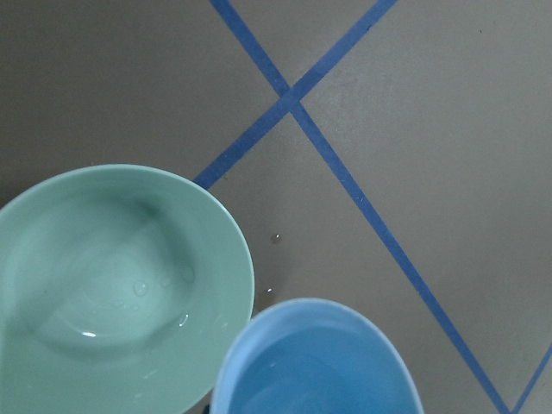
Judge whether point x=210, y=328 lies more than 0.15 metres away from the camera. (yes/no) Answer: Yes
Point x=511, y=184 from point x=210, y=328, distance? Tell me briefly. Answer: Point x=511, y=184 and point x=210, y=328 are 0.303 metres apart.
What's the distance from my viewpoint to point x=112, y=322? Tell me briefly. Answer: Point x=112, y=322 lies at roughly 0.203 metres from the camera.
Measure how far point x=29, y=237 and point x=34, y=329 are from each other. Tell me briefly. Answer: As the crow flies, point x=29, y=237 to point x=34, y=329 is 0.044 metres.
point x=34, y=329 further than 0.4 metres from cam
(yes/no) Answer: No
